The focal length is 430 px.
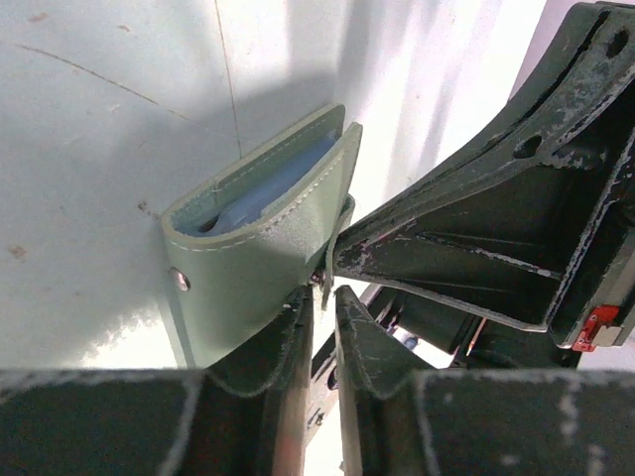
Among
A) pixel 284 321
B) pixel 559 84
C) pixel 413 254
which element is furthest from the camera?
pixel 413 254

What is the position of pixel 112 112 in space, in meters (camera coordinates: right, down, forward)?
(-0.036, -0.022, 0.075)

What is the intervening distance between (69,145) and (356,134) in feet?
0.28

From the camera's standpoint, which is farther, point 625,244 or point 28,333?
point 625,244

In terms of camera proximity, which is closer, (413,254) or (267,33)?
(267,33)

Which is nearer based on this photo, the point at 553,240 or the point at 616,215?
the point at 616,215

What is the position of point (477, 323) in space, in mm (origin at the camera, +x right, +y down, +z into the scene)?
(130, 69, 342)

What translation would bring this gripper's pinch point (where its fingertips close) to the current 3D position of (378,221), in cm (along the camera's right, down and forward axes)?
(2.1, -2.5, 0.6)

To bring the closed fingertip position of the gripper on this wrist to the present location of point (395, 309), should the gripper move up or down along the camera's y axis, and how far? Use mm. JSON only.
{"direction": "down", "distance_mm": 42}

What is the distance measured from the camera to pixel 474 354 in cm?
32.4

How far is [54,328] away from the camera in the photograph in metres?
0.09

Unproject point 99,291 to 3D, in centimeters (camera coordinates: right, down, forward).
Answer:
(-4.7, 1.1, 9.2)

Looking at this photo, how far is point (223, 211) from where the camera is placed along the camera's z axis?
115 mm

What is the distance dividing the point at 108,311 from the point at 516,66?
1.517 ft

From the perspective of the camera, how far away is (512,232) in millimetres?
148

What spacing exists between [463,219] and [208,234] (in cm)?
8.7

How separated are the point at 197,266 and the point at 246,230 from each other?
1.5 cm

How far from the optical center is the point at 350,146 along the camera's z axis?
133 millimetres

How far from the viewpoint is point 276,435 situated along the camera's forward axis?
52 millimetres

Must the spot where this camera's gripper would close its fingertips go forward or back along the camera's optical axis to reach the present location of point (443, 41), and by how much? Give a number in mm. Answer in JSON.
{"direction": "forward", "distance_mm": 59}

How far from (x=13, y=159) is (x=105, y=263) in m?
0.03

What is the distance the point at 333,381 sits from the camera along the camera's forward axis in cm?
30.6

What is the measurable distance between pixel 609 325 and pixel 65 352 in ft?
0.50

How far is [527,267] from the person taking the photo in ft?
0.47

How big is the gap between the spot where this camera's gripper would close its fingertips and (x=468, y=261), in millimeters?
55

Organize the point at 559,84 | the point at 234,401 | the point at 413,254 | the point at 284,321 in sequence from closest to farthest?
1. the point at 234,401
2. the point at 284,321
3. the point at 559,84
4. the point at 413,254

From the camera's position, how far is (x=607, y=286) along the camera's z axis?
0.415ft
